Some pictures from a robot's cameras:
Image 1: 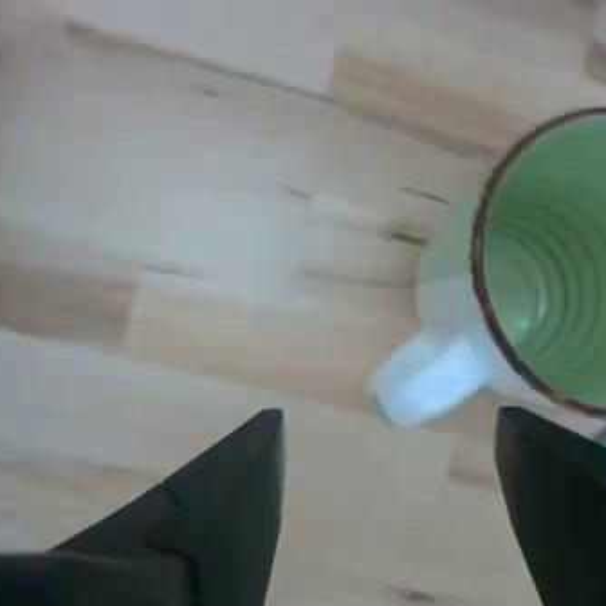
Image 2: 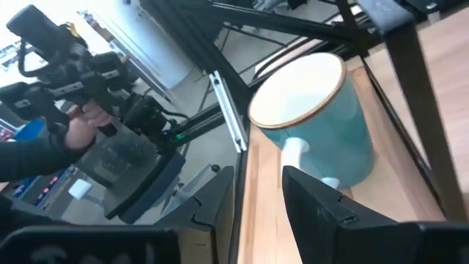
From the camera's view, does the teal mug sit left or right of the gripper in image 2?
right
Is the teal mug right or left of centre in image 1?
right
